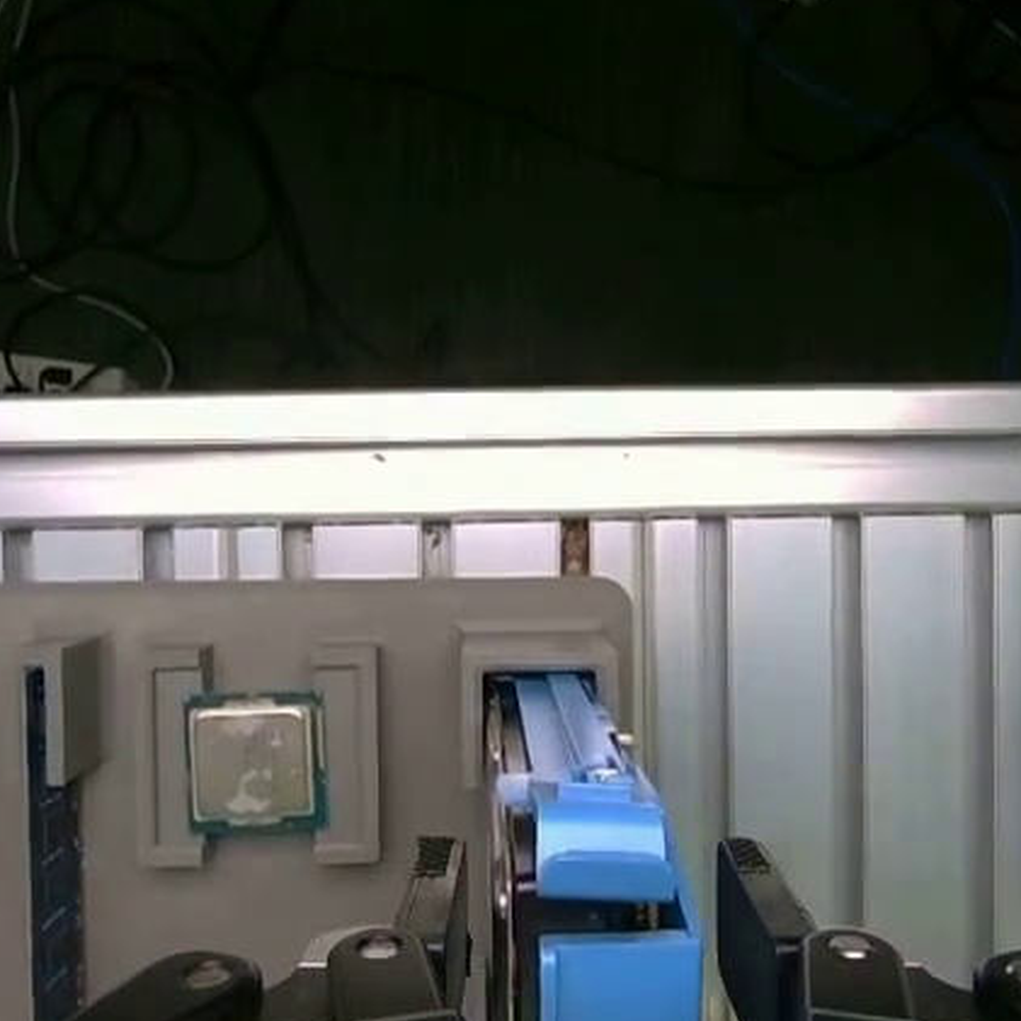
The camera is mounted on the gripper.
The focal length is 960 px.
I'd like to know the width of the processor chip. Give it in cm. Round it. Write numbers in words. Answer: Four centimetres
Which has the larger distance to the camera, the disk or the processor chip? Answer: The processor chip
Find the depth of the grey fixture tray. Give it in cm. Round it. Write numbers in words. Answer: Twenty-seven centimetres
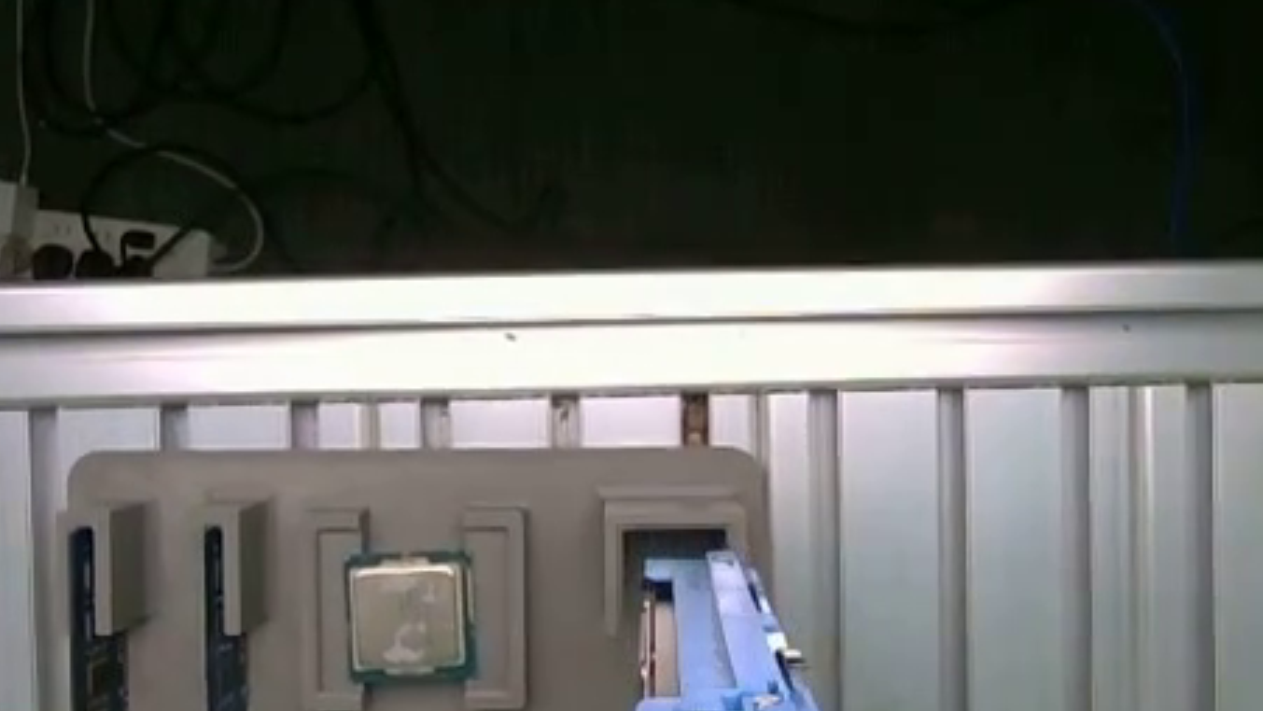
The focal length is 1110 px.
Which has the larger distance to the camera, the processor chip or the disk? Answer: The processor chip
